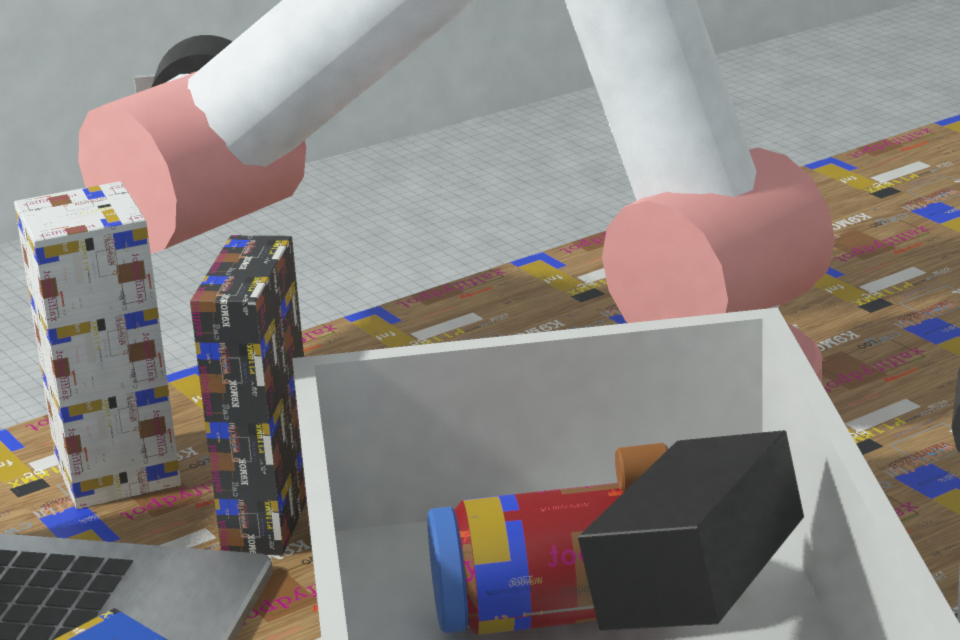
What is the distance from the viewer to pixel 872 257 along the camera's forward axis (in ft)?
5.591

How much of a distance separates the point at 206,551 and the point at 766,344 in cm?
36.4

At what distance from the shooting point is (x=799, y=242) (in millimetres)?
1438

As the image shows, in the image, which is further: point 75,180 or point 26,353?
point 75,180

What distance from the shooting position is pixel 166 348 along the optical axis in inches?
132.94

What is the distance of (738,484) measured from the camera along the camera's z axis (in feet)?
3.731

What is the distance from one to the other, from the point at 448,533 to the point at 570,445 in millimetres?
163

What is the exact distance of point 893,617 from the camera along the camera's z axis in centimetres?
111.4

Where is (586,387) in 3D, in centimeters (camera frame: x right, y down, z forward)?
(6.5, 4.1, 135.4)

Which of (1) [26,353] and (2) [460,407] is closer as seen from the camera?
(2) [460,407]

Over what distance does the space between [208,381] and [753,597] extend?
13.60 inches

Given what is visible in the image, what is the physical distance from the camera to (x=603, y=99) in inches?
56.55

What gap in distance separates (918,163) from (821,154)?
2.088 m

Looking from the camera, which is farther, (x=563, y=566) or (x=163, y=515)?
(x=163, y=515)

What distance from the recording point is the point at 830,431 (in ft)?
3.993

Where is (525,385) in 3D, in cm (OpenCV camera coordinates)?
(2.8, 4.0, 134.8)

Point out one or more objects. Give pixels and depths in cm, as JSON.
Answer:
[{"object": "box", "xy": [692, 532], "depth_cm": 108.4}]

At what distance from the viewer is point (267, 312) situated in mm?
1310
